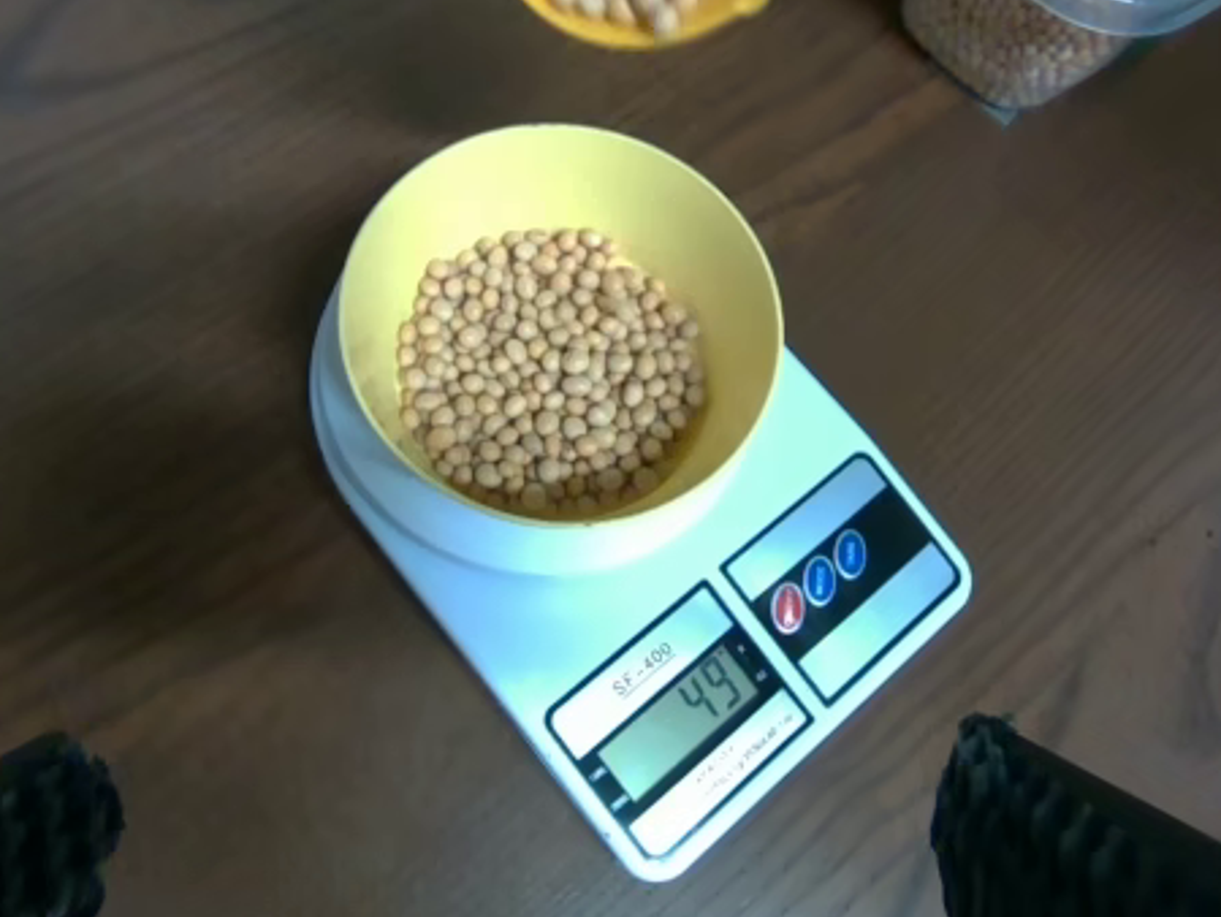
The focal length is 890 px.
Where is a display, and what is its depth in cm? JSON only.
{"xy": [714, 690], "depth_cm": 27.1}
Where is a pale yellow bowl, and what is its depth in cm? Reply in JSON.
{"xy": [527, 177], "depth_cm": 26.7}
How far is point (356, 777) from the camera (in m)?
0.271
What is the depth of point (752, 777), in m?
0.266
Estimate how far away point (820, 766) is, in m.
0.284
